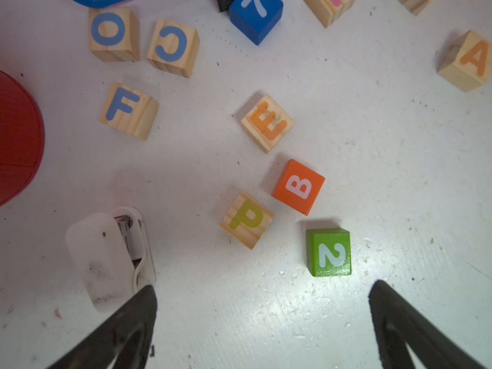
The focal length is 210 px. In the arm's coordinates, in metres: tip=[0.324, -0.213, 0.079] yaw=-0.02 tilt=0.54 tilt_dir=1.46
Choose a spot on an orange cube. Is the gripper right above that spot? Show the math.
Orange cube: pixel (300, 183)
Spot straight below the gripper: (250, 255)
Gap right in the image ≈ 0.037 m
Gap up in the image ≈ 0.053 m
Image right, in the arm's axes = (cos(yaw), sin(yaw)) = (cos(-0.02), sin(-0.02)) = (1.000, -0.020)
Image up, in the arm's axes = (-sin(yaw), cos(yaw)) = (0.020, 1.000)
Move = gap right × image right + gap up × image up = 0.037 × (1.000, -0.020) + 0.053 × (0.020, 1.000) = (0.038, 0.052) m
Target = tip + move = (0.324, -0.213) + (0.038, 0.052) = (0.362, -0.161) m
Distance to move = √(0.038² + 0.052²) = 0.064 m
Lined up (within 0.02 m)? 0.064 ≥ 0.02, so no
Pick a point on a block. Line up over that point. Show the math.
Block: pixel (247, 219)
Spot straight below the gripper: (250, 255)
Gap right in the image ≈ -0.003 m
Gap up in the image ≈ 0.028 m
Image right, in the arm's axes = (cos(yaw), sin(yaw)) = (cos(-0.02), sin(-0.02)) = (1.000, -0.020)
Image up, in the arm's axes = (-sin(yaw), cos(yaw)) = (0.020, 1.000)
Move = gap right × image right + gap up × image up = -0.003 × (1.000, -0.020) + 0.028 × (0.020, 1.000) = (-0.002, 0.028) m
Target = tip + move = (0.324, -0.213) + (-0.002, 0.028) = (0.322, -0.185) m
Distance to move = √((-0.002)² + 0.028²) = 0.028 m
Lined up before moving (within 0.02 m)? 0.028 ≥ 0.02, so no
